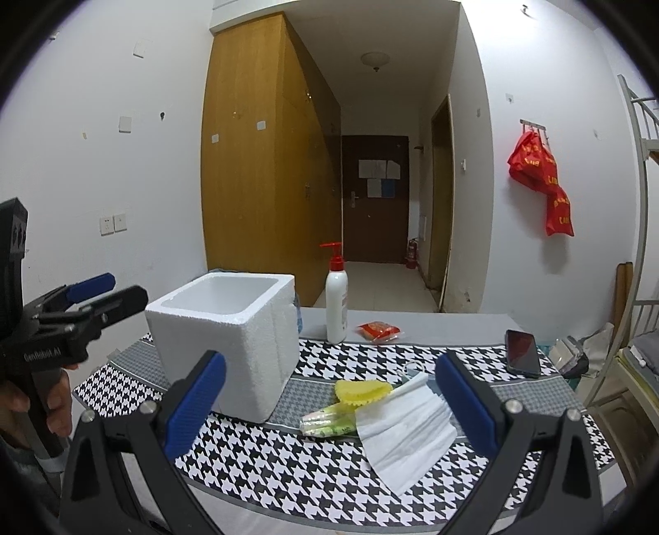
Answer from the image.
**Question:** Is the surface at (160, 242) out past 2 ft from the camera? Return a boolean.
**Answer:** True

**Question:** The surface at (251, 115) closer than 1.9 ft to the lens? Return a boolean.
**Answer:** False

**Question:** What's the distance from my viewpoint to the surface at (312, 247)? [feet]
**Answer:** 7.8 ft

**Question:** Report the depth value at the surface at (328, 241). [feet]
**Answer:** 10.1 ft

**Question:** So how far away from us is the surface at (490, 161) in this picture? [feet]
**Answer:** 3.6 ft

**Question:** Is the surface at (446, 197) or the surface at (132, 177) the nearer one?
**Answer:** The surface at (132, 177)

